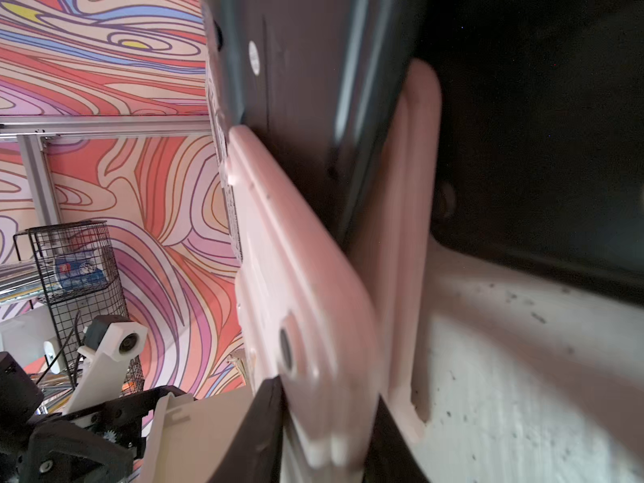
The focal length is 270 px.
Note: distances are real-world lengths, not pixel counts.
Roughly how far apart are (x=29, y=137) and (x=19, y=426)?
53.2 cm

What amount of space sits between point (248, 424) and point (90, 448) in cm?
24.6

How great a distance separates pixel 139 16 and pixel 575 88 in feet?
1.502

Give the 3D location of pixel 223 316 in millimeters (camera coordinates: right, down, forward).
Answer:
(-265, 186, 725)

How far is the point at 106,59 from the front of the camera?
40.9cm

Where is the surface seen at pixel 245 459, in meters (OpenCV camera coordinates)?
(-0.017, 0.046, 0.061)

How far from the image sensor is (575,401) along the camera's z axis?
7.1 centimetres

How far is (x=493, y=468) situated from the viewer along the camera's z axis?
99 mm

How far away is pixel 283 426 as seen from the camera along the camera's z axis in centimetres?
8.0

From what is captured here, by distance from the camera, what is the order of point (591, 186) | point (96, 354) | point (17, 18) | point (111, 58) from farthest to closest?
point (111, 58), point (17, 18), point (96, 354), point (591, 186)

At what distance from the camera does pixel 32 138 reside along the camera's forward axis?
53.8 cm

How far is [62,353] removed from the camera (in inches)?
17.82

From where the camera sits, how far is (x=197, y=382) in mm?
711

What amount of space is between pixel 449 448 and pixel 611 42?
0.137 metres

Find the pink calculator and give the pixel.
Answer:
[306,292]

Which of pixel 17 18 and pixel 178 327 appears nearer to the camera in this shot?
pixel 17 18

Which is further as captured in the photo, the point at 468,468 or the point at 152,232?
the point at 152,232

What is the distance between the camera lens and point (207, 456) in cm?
20.1
